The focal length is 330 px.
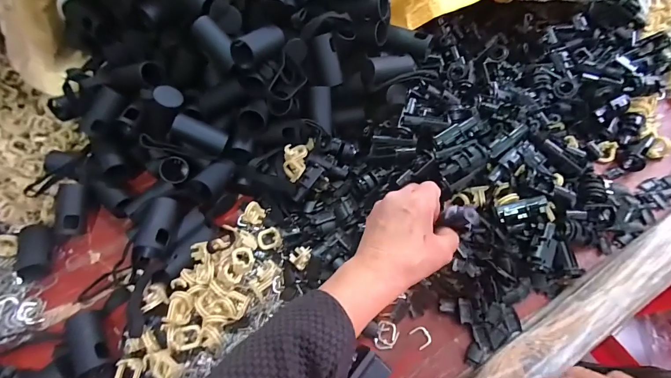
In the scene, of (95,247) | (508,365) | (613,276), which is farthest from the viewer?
(95,247)

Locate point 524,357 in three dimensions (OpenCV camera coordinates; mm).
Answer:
(174, 155, 308)

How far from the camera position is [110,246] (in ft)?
1.347

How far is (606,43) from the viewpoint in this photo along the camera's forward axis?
491mm

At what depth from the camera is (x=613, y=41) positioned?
487 millimetres

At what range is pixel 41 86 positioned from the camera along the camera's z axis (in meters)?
0.435

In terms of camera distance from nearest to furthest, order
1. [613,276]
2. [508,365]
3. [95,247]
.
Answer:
[508,365] → [613,276] → [95,247]

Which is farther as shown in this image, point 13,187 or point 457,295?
point 13,187

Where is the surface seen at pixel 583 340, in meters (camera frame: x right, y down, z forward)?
(0.229, 0.140, 0.309)

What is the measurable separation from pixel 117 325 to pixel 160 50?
32.3cm

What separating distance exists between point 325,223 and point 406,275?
0.142 metres

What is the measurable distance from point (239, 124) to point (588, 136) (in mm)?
441

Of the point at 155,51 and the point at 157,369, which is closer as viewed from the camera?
the point at 157,369

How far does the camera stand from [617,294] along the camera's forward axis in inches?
12.95

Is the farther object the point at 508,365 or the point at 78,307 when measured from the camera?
the point at 78,307

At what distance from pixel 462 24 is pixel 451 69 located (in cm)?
12.6

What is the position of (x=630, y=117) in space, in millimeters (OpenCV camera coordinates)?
(382, -92, 432)

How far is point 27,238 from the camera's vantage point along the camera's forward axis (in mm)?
389

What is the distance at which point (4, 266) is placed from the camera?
0.380m

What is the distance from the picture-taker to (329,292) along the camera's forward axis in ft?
0.789

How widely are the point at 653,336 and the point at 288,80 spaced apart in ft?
3.822

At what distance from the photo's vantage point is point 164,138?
1.327 ft

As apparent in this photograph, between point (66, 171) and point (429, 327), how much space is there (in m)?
0.469
